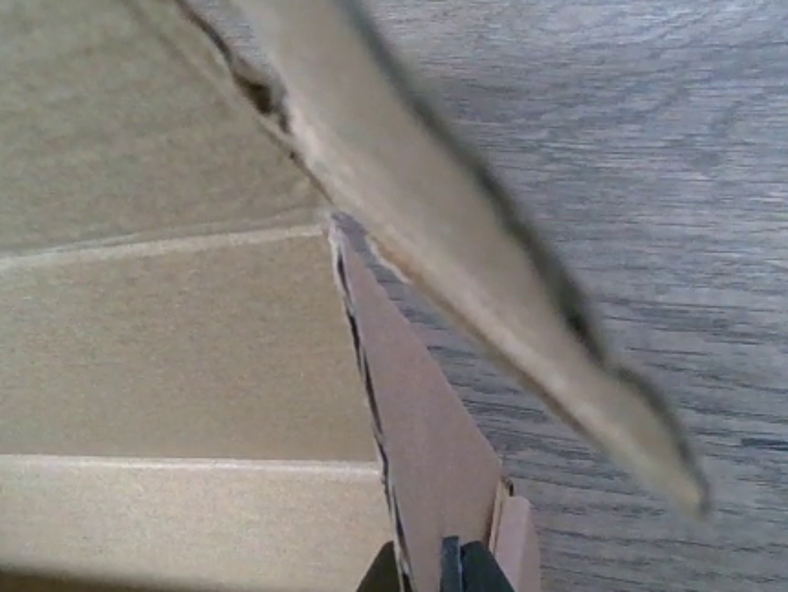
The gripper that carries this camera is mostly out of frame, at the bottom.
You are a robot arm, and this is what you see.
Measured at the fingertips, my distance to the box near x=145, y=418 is 2.8 in.
